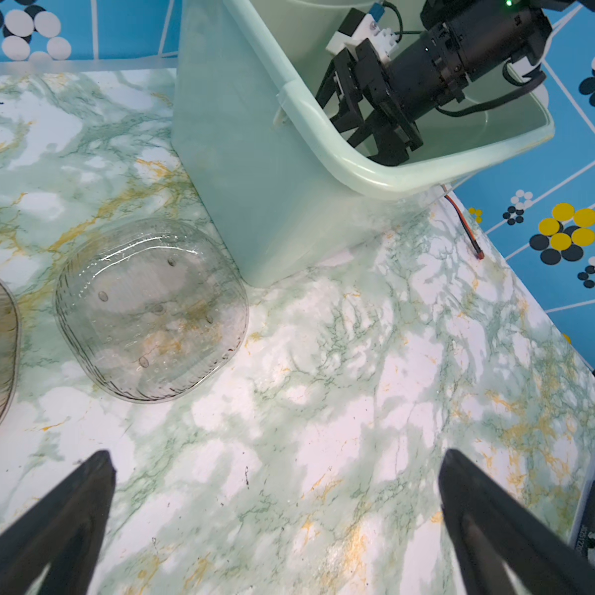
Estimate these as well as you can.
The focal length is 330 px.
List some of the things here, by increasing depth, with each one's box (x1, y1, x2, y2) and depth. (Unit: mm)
1. light green plastic bin: [173, 0, 554, 287]; 233 mm
2. clear plastic tray: [55, 219, 248, 402]; 294 mm

